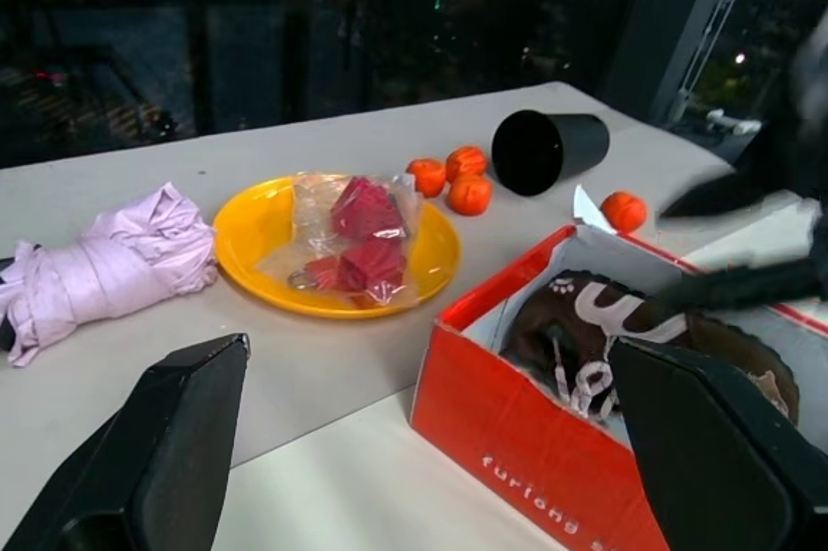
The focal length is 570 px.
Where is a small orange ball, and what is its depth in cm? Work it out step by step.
Pixel: (623, 210)
Edge pixels: (610, 196), (639, 225)
Size in the image = sqrt((639 - 610)^2 + (225 - 196)^2) = 41 px
Physical size: about 4.0 cm
Depth = focal length * physical size / size in the image = 570 * 4.0 / 41 = 55.6 cm
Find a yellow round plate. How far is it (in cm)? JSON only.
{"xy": [254, 221], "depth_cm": 45.9}
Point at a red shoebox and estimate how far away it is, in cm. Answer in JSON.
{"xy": [563, 468], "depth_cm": 25.6}
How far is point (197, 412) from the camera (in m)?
0.077
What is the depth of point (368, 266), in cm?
39.5
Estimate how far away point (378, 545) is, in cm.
27.7
